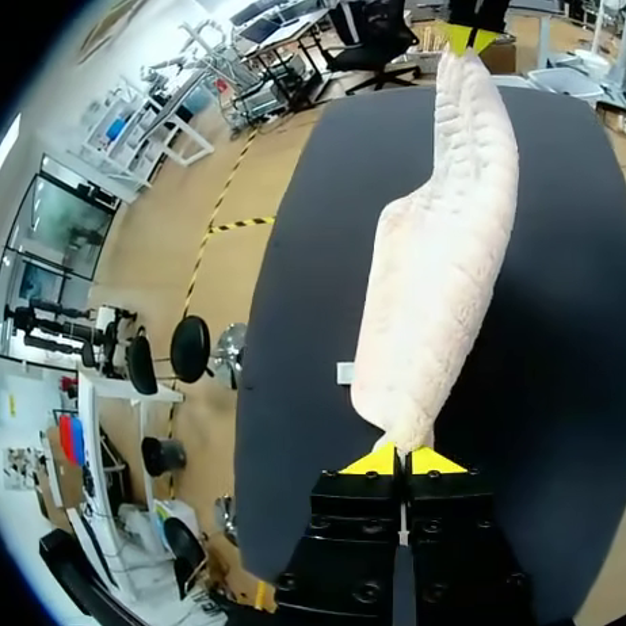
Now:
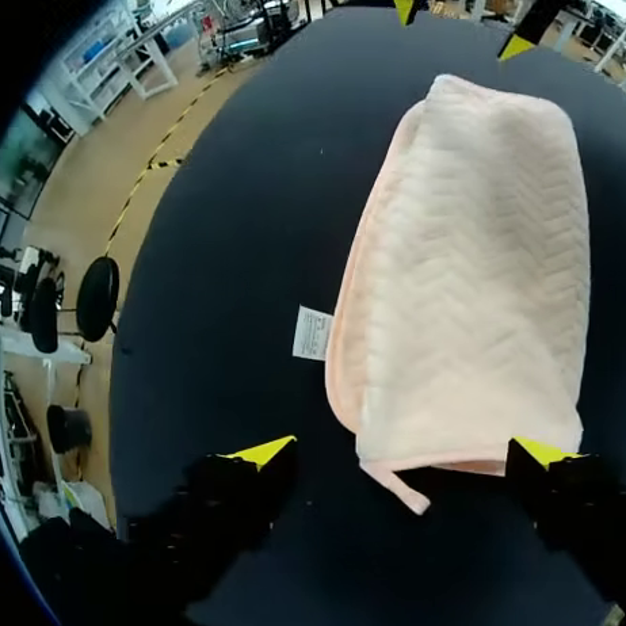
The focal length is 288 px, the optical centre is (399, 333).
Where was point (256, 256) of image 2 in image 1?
[322, 333]
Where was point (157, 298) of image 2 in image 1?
[268, 358]
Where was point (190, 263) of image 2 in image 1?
[285, 338]
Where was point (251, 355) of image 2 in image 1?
[326, 384]
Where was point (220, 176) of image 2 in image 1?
[289, 283]
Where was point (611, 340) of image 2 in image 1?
[540, 354]
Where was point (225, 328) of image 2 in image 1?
[311, 371]
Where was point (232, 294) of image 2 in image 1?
[312, 354]
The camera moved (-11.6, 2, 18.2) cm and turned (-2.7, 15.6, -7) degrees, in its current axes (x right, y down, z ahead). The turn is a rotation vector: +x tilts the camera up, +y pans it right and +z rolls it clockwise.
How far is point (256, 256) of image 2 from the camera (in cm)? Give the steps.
Same point in image 1: (322, 333)
Lens distortion: too large to triangulate
Estimated depth ≈ 20.7 cm
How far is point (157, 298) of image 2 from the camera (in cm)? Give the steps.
Same point in image 1: (268, 358)
Lens distortion: too large to triangulate
Estimated depth ≈ 19.7 cm
